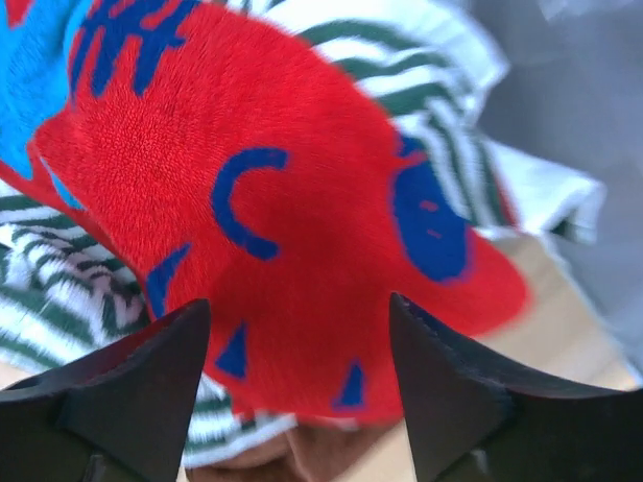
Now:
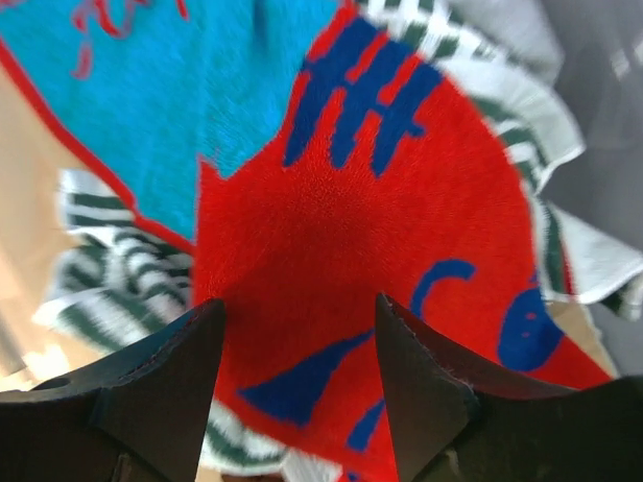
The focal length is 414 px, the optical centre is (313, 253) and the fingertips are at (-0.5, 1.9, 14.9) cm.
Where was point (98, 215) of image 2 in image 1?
out of view
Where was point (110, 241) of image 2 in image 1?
[8, 241]
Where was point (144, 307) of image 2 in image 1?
[42, 298]
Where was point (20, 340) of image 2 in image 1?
out of view
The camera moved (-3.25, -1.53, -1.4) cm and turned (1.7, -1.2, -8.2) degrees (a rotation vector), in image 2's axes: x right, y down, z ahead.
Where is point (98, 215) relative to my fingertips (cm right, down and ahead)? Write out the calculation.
In image 1: out of view, so can't triangulate
Depth: about 21.7 cm
Right of the camera = (x - centre x) * depth / focal length = (98 - 313) * 21.7 / 414 = -11.3 cm
Down from the camera = (y - centre y) * depth / focal length = (215 - 253) * 21.7 / 414 = -2.0 cm
Offset = (right, down, depth) - fingertips = (-11.3, -2.0, 21.7) - (-0.5, 1.9, 14.9) = (-10.8, -3.9, 6.8) cm
Between the fingers? no
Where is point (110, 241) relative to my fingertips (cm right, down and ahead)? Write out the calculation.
In image 1: (8, 241)
Lens distortion: small
Without the rotation = (8, 241) rotated by (-1.7, 1.2, 8.2) degrees = (26, 211)
Parallax in x = 26 - 110 = -84 px
Pixels from centre = 26 - 313 = -287 px
Depth = (focal length * move right - pixels from centre * move ahead) / parallax = (414 * (-3.25) - (-287) * (-1.4)) / (-84) = (-1345.5 - 401.8) / (-84) = -1747.3 / (-84) = 20.8 cm
Right of the camera = (x - centre x) * depth / focal length = (110 - 313) * 20.8 / 414 = -10.2 cm
Down from the camera = (y - centre y) * depth / focal length = (241 - 253) * 20.8 / 414 = -0.6 cm
Offset = (right, down, depth) - fingertips = (-10.2, -0.6, 20.8) - (-0.5, 1.9, 14.9) = (-9.7, -2.5, 5.9) cm
Between the fingers? no
